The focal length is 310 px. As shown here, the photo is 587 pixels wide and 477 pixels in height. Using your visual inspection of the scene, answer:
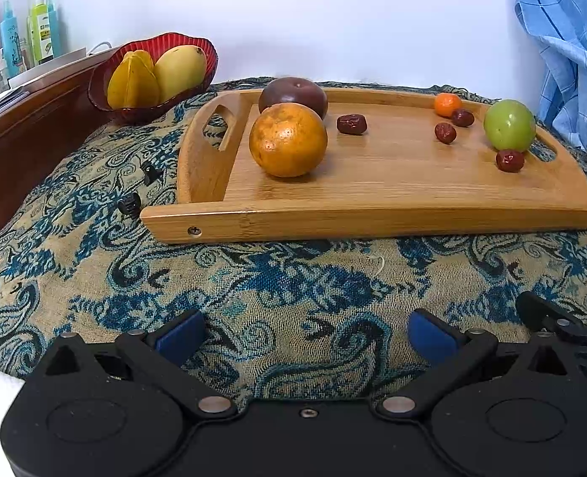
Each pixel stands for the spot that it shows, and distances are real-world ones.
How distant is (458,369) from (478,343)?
0.058 feet

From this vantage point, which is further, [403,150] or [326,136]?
[403,150]

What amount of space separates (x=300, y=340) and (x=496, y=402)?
0.099 metres

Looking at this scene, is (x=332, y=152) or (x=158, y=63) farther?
(x=158, y=63)

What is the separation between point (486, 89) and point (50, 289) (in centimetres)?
85.7

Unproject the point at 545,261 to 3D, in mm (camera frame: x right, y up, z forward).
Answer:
(174, -16, 165)

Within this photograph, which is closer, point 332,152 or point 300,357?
point 300,357

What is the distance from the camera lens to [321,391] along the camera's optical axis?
0.404 ft

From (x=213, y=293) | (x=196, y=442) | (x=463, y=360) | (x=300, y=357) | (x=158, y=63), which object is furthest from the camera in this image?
(x=158, y=63)

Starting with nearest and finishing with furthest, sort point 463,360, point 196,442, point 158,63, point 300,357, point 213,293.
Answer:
1. point 196,442
2. point 463,360
3. point 300,357
4. point 213,293
5. point 158,63

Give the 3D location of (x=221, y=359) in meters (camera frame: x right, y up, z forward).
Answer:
(-0.033, -0.056, 0.135)

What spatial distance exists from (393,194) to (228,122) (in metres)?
0.182

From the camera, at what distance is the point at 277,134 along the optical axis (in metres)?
0.193

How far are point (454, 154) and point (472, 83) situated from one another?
0.516m

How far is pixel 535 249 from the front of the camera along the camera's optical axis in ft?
0.571

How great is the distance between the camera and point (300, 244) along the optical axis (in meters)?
0.186

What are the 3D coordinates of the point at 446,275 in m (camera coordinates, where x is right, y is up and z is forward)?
(0.086, -0.021, 0.163)

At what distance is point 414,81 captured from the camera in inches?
23.75

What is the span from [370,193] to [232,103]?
0.635 feet

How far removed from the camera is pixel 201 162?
20.8 centimetres

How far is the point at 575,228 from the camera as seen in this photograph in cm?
18.4

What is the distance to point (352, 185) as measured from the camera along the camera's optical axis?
0.708 feet

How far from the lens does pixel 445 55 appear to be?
1.831ft
